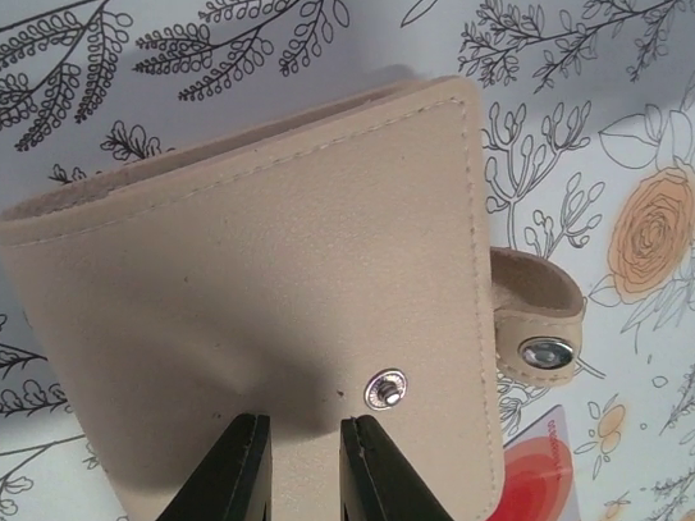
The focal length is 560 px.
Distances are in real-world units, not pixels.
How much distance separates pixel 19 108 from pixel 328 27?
0.170 ft

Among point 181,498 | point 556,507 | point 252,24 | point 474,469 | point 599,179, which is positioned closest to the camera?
point 181,498

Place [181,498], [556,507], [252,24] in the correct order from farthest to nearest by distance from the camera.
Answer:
[556,507]
[252,24]
[181,498]

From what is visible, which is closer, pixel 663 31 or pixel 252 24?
pixel 252 24

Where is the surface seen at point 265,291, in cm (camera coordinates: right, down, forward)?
(-1.3, 0.5, 8.4)

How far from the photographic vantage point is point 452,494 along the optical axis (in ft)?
0.406

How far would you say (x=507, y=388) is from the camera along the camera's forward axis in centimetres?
15.7

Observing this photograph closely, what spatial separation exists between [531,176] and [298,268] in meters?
0.073

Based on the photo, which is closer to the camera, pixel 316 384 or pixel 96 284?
pixel 96 284

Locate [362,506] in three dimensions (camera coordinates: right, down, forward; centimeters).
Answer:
(0.2, 3.0, 6.8)

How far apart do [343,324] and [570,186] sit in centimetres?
8.0

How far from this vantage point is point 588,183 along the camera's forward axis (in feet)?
0.477

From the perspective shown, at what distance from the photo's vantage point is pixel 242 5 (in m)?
0.086

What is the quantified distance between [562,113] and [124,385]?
0.111 meters

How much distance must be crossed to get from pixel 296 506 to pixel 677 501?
0.681 ft

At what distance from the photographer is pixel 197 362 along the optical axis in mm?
83

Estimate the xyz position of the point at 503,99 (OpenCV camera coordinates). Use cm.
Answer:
(3.3, -3.5, 12.1)

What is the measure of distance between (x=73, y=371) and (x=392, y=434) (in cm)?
6.0

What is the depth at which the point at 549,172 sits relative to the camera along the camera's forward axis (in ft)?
0.448

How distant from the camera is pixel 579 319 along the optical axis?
0.355 ft

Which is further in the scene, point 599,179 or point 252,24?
point 599,179

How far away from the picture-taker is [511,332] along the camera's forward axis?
0.112 m

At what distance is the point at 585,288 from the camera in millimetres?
160
